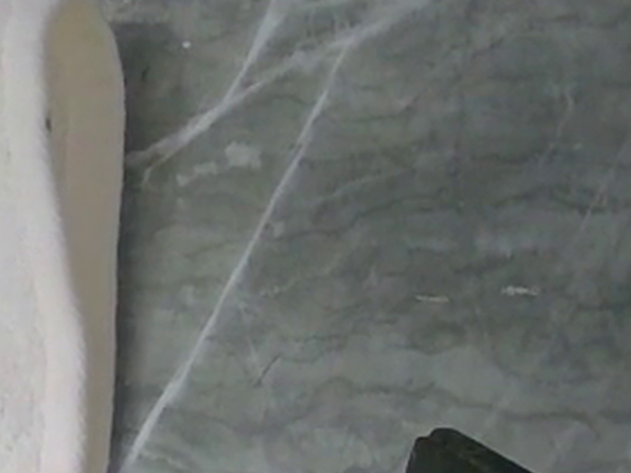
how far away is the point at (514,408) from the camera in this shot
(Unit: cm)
19.9
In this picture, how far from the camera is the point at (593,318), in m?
0.196
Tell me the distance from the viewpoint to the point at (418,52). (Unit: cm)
21.1
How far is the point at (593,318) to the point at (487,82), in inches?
2.0
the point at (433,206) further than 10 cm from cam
Yes
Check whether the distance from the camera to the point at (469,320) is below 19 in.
Yes
